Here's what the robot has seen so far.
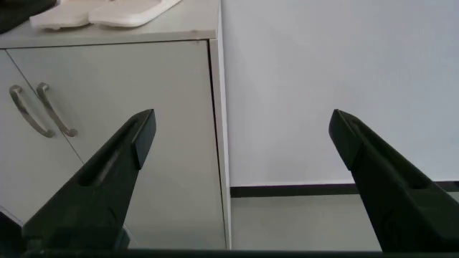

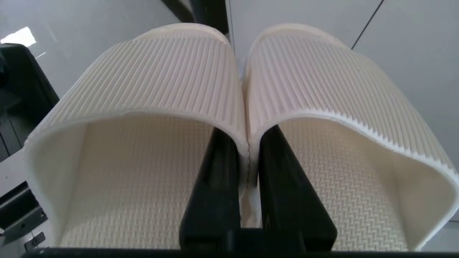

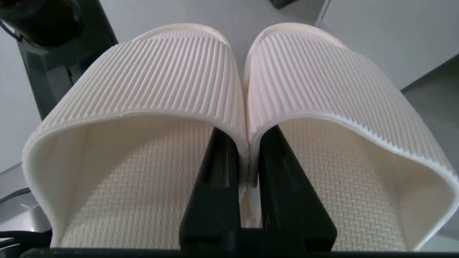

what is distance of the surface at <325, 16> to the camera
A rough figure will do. 0.53 m
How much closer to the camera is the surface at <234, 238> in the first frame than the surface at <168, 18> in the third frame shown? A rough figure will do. 0.20 m
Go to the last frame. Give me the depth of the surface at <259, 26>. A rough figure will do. 0.82 m
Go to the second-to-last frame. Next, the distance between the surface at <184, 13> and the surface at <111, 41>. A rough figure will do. 0.36 m
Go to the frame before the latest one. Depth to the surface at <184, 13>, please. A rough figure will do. 0.73 m
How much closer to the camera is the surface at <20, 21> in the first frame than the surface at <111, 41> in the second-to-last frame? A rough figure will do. 0.58 m
